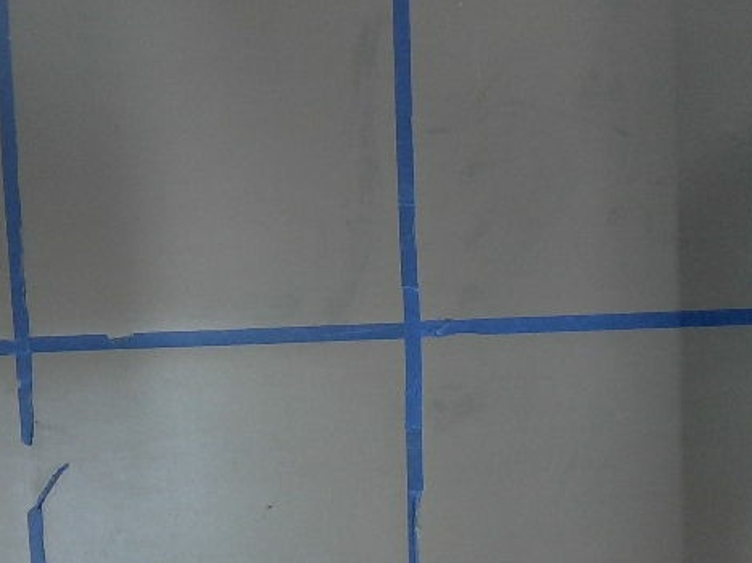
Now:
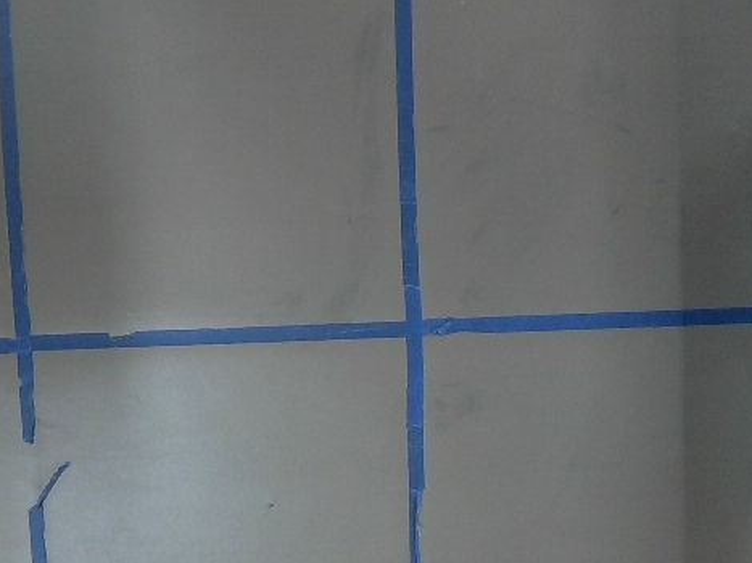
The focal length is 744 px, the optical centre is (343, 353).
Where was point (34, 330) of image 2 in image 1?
[33, 332]
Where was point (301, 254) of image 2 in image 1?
[300, 256]
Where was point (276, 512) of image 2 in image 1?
[274, 513]
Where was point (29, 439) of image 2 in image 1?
[28, 441]
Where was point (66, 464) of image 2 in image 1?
[65, 465]
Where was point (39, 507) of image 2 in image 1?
[38, 509]
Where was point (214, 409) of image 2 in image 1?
[213, 410]
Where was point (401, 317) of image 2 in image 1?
[400, 319]
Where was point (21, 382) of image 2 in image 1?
[20, 383]
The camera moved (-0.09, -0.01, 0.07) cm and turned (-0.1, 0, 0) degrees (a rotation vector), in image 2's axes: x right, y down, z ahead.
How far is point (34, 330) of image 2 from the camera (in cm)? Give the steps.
In image 1: (33, 332)
Lens distortion: small
Without the rotation = (33, 332) rotated by (0.1, 0, 0) degrees = (33, 331)
Shift in x = 33 - 34 = -1 px, too small to triangulate
Depth ≈ 47.1 cm
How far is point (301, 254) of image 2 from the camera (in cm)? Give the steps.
In image 1: (300, 256)
Lens distortion: small
Without the rotation = (300, 256) rotated by (0.1, 0, 0) degrees = (300, 255)
Shift in x = 300 - 301 = -1 px, too small to triangulate
Depth ≈ 46.2 cm
